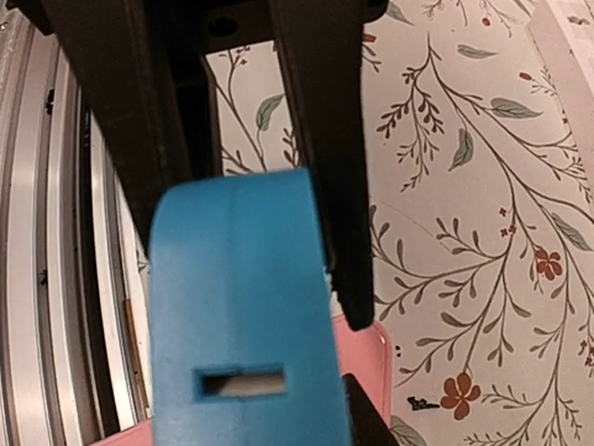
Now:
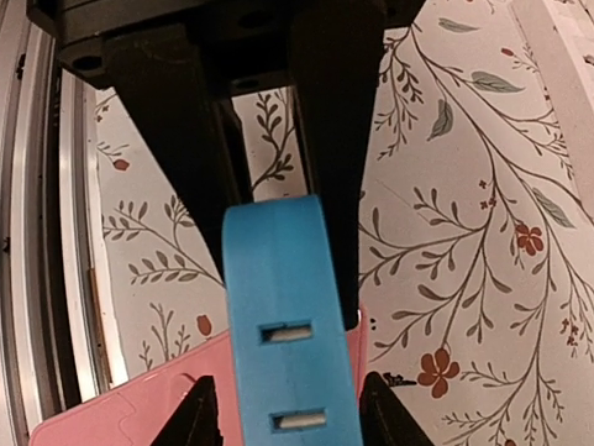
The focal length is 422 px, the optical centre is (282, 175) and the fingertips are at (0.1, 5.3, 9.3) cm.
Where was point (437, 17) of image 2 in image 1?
[456, 44]
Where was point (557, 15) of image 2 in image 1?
[573, 38]
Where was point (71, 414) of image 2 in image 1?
[109, 442]
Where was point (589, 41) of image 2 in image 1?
out of view
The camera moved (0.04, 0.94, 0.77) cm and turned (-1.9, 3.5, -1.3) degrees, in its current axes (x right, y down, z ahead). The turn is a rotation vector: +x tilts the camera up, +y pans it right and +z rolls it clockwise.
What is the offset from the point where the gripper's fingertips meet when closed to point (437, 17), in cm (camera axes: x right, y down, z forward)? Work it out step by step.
Match in image 1: (456, 44)
Lens distortion: too large to triangulate
Estimated depth ≈ 23.1 cm
Right of the camera ≈ 9.4 cm
Down from the camera ≈ -9.5 cm
From the fingertips = (right, down, depth) − fingertips = (9.4, -9.5, 23.1) − (0.1, 5.3, 9.3) = (9.3, -14.8, 13.8) cm
Would closing now pinch that exact spot? no
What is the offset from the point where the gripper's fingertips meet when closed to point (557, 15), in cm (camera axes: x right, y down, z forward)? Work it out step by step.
Match in image 1: (573, 38)
Lens distortion: too large to triangulate
Estimated depth ≈ 19.2 cm
Right of the camera ≈ 15.6 cm
Down from the camera ≈ -9.1 cm
From the fingertips = (right, down, depth) − fingertips = (15.6, -9.1, 19.2) − (0.1, 5.3, 9.3) = (15.5, -14.4, 9.9) cm
Would closing now pinch that exact spot? no
